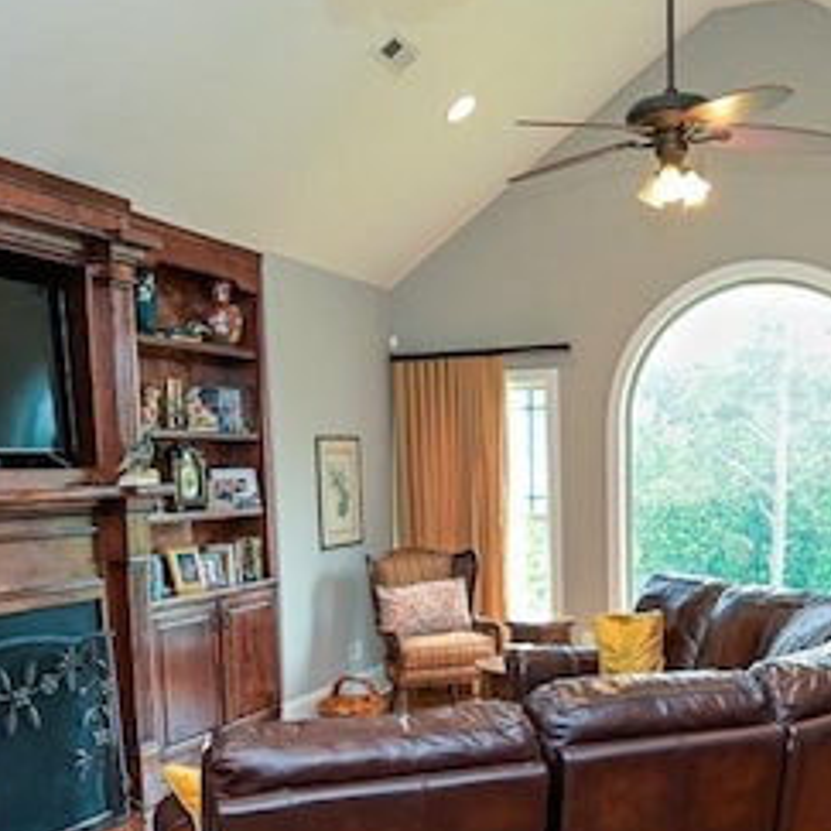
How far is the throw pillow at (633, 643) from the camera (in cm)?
436.7
